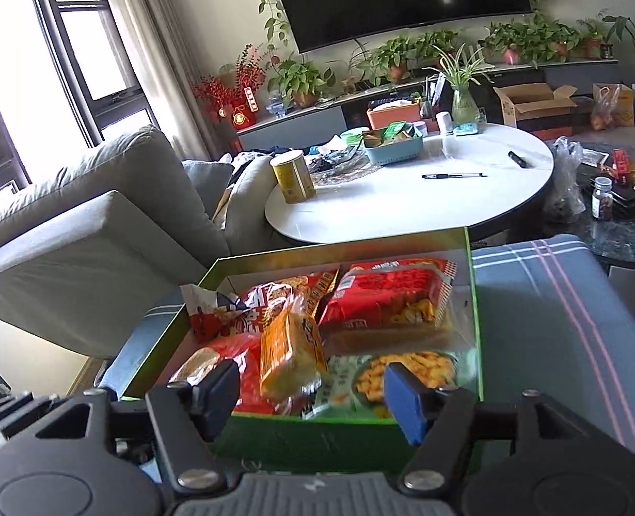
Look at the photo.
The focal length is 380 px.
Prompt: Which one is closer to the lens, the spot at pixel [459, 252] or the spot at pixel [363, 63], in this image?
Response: spot at pixel [459, 252]

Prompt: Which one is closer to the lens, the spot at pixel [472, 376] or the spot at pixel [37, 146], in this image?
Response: spot at pixel [472, 376]

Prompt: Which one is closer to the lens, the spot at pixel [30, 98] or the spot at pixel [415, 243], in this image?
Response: spot at pixel [415, 243]

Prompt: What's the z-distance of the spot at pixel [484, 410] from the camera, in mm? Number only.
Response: 82

